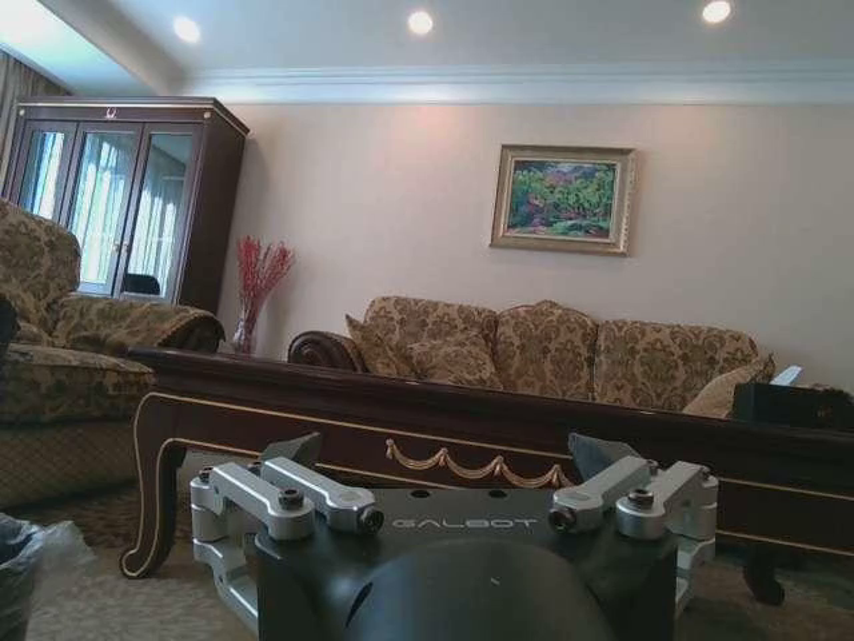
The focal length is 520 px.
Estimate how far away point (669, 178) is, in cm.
308.4
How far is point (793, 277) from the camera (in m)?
2.867
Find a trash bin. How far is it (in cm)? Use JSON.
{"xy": [43, 560], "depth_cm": 61.6}
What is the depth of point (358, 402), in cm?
109.2
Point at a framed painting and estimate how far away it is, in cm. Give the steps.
Position in the image: (565, 196)
Edge pixels: (497, 193), (631, 202)
Span in the image = √((631 − 497)² + (202 − 193)²) = 134 px
Physical span ≈ 80.4 cm
Distance = focal length × physical span ÷ span in the image = 520 × 80.4 ÷ 134 = 312.0 cm
